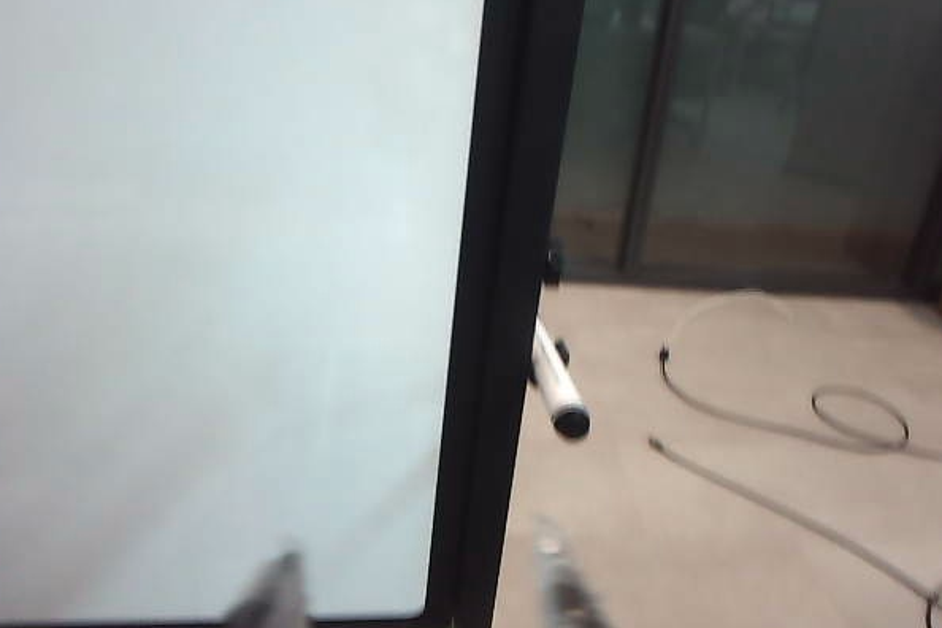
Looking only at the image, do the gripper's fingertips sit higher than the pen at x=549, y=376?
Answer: no
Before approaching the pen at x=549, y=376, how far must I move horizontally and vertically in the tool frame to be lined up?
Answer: right by 1.2 in, then down by 4.6 in
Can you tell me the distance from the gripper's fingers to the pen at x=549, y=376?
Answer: 8.7 in
